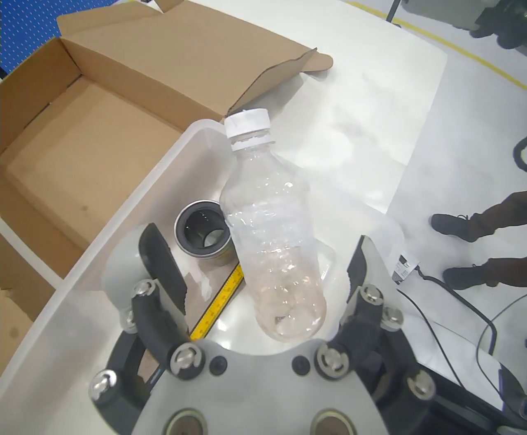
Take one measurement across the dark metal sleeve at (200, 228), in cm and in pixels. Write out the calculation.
True size ~ 5.2 cm
Edge pixels: (194, 202), (208, 259)
Size in the image = sqrt((208 - 194)**2 + (259 - 202)**2) = 59 px
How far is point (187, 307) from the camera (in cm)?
21.6
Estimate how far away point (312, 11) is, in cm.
37.2
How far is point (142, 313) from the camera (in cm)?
7.5
